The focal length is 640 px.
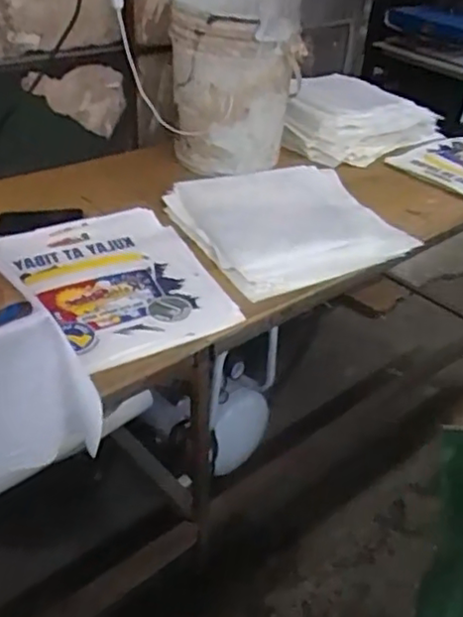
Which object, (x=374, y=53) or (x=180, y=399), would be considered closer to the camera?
(x=180, y=399)

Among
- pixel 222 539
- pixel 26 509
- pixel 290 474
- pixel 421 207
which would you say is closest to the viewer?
pixel 222 539

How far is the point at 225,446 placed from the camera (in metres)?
1.595

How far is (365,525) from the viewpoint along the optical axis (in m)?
1.651

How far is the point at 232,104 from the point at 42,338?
0.840 metres

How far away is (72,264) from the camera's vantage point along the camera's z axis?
118.2cm

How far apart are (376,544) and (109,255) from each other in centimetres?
97.7

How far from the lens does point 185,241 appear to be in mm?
1295

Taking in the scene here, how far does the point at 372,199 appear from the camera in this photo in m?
1.534

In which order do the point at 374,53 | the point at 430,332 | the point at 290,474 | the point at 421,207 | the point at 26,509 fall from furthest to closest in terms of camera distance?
the point at 374,53 > the point at 430,332 > the point at 26,509 > the point at 290,474 > the point at 421,207

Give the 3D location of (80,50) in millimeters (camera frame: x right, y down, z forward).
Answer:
(-340, -585, 1454)

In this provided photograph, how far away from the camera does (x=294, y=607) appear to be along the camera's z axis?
146.5cm

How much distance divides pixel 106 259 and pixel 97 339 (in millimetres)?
244

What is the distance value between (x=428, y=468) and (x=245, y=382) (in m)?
0.591

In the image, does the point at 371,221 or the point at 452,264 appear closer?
the point at 371,221

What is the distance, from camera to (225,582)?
133.5cm

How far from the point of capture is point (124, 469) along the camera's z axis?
1864 mm

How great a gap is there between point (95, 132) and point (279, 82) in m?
0.478

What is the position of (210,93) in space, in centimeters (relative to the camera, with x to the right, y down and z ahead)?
(-4.7, -48.8, 144.6)

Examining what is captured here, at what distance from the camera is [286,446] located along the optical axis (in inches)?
68.57

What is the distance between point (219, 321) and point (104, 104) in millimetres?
811

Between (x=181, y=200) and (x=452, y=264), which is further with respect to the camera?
(x=452, y=264)

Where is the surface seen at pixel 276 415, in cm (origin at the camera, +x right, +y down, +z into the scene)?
(16.0, 37.8, 227.1)
